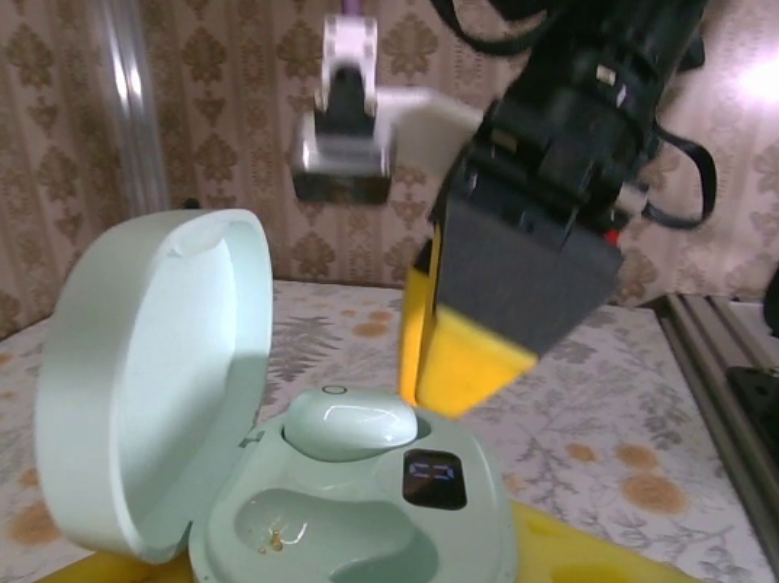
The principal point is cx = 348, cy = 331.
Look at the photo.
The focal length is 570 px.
**Compute the position of the earbud relative to the camera in cm. Axis convention: x right, y down, z forward.**
(-0.2, 1.4, 8.5)

